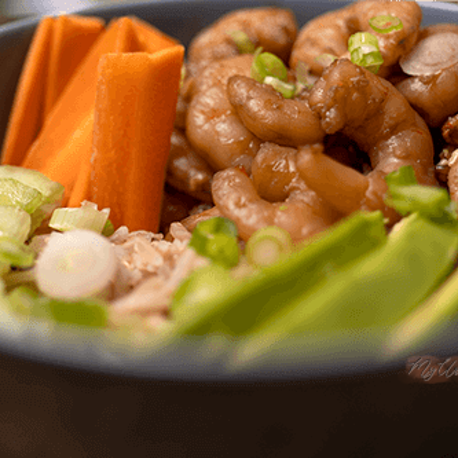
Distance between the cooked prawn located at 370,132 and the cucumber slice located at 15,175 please They're about 85 millimetres apart.
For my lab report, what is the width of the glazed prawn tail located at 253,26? That'd be about 12 millimetres.
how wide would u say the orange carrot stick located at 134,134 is 19 millimetres or so.
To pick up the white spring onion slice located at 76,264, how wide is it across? I'd put it at 15 millimetres.
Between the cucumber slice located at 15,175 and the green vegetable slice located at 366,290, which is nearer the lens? Should be the green vegetable slice.
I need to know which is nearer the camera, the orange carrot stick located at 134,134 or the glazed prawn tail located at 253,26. The orange carrot stick is closest.
